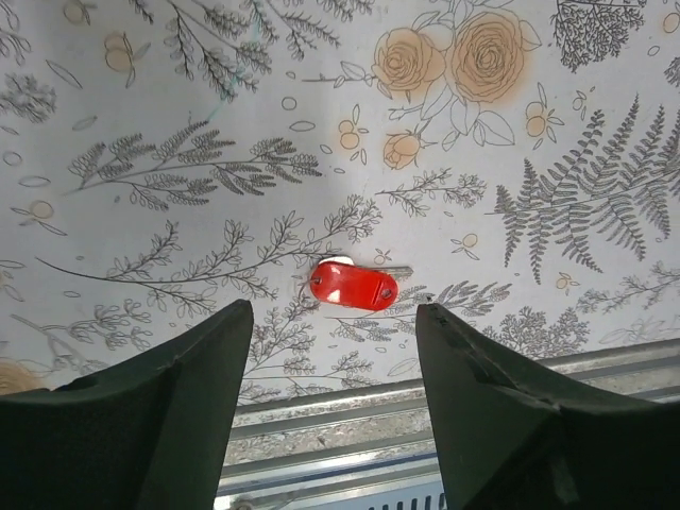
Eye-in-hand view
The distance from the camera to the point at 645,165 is 23 cm.
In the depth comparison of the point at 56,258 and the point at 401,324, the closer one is the point at 56,258.
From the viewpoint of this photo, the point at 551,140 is 21 cm away.
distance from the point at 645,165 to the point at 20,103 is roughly 31 cm
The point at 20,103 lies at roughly 16 cm from the camera.
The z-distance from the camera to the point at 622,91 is 21 cm.
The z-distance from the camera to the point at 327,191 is 20 cm.
